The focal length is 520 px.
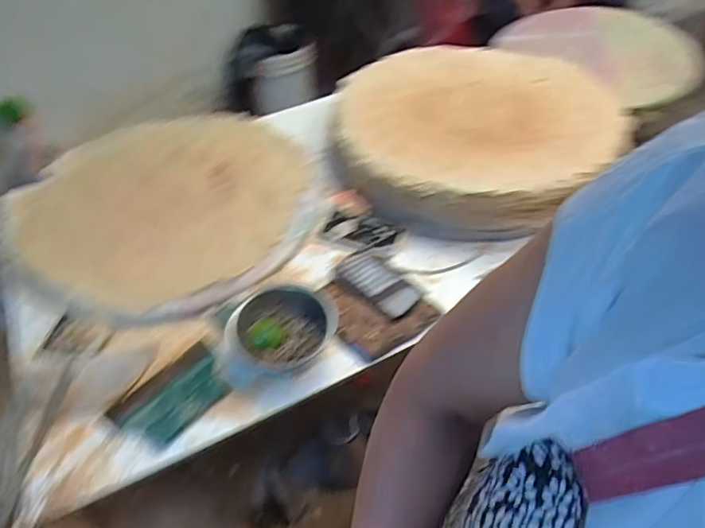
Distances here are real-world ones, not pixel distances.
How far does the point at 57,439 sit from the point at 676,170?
2.748ft

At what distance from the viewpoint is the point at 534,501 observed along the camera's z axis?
25.3 centimetres

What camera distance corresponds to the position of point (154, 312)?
902mm

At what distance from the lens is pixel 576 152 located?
1071mm

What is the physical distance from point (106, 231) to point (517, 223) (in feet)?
2.72

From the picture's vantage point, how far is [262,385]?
801mm

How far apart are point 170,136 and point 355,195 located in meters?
0.47

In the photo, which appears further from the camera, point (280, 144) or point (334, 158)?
point (280, 144)

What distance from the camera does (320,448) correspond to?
134.5 cm

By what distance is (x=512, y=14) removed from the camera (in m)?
2.08

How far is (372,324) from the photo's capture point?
0.87 meters

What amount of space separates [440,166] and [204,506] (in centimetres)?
98.1

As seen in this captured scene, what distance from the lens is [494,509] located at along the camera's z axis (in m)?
0.27

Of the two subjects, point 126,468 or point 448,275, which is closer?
point 126,468

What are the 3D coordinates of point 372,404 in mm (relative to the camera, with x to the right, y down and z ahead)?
(53, 367, 1348)

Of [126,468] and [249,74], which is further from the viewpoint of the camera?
[249,74]

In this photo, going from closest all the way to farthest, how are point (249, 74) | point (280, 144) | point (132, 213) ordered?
point (132, 213) < point (280, 144) < point (249, 74)

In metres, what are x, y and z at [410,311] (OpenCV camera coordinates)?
(0.100, 0.081, 0.880)

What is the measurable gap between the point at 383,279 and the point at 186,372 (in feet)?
1.24

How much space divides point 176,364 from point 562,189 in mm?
742

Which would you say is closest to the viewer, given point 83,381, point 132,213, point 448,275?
point 83,381

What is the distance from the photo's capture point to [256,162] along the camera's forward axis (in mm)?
1170

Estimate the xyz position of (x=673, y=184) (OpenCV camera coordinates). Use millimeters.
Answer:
(125, -31, 201)
